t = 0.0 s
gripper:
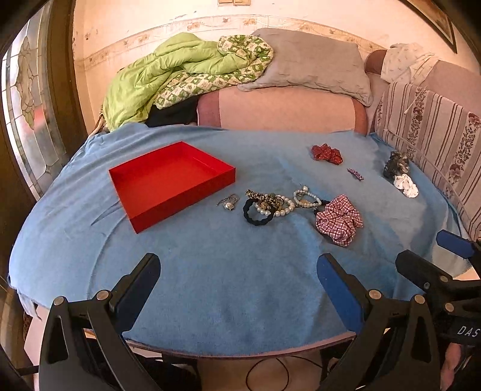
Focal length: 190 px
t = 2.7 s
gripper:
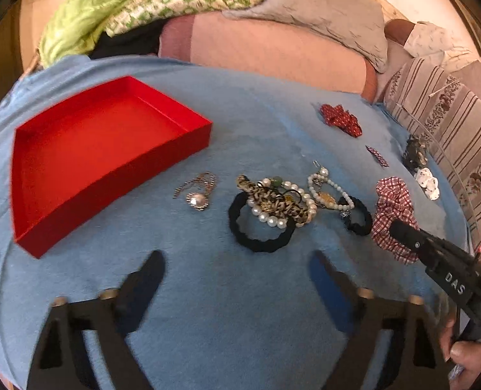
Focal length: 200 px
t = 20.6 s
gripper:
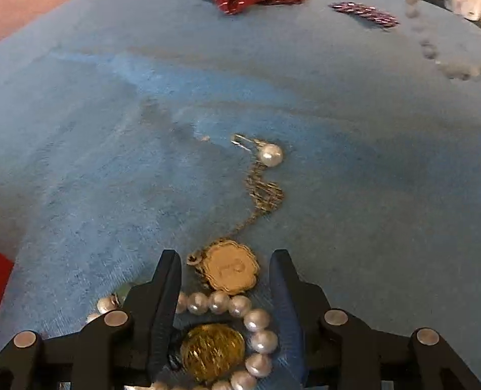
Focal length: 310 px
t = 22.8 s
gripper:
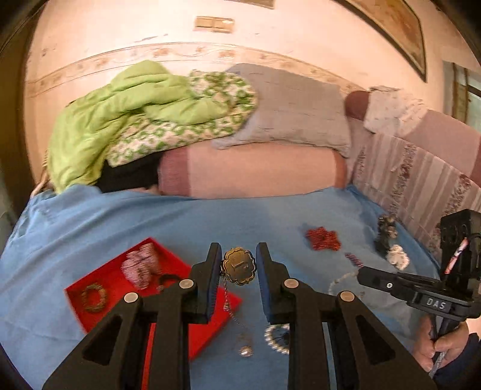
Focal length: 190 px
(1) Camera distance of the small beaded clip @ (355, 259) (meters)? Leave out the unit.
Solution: 0.402
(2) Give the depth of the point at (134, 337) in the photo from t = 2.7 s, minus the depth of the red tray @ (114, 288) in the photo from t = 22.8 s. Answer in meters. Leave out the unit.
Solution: -0.168
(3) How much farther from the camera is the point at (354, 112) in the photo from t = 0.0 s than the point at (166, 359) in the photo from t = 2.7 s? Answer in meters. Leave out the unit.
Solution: 0.590
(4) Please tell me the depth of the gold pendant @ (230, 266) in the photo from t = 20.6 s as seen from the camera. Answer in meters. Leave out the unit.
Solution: 0.126
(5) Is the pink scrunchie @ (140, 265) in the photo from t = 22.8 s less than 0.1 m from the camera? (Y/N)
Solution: N.
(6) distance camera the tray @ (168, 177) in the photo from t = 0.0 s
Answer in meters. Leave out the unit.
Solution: 0.418
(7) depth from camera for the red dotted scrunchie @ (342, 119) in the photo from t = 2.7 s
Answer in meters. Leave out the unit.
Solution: 0.331
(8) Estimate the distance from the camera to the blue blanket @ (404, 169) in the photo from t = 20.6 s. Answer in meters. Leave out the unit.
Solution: 0.149
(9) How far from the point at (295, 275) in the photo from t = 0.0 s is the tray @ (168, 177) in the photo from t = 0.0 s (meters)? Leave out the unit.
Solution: 0.348
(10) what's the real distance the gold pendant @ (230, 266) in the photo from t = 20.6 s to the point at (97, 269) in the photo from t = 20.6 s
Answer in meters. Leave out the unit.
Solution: 0.064
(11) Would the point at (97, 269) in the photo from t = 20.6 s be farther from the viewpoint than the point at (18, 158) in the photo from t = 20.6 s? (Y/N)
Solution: N.
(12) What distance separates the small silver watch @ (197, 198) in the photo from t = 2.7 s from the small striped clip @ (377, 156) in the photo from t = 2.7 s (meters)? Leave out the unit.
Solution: 0.357
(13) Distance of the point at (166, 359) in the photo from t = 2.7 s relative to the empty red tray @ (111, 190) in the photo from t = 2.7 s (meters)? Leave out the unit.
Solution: 0.145
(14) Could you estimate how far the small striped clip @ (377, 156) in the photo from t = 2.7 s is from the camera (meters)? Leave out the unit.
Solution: 0.323
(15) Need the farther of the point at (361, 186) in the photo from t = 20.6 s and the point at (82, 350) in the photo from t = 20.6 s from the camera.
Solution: point at (361, 186) in the photo from t = 20.6 s
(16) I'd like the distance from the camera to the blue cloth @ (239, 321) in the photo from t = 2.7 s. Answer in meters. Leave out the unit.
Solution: 0.122
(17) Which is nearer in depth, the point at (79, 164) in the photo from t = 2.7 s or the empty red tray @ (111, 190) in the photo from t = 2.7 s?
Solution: empty red tray @ (111, 190) in the photo from t = 2.7 s
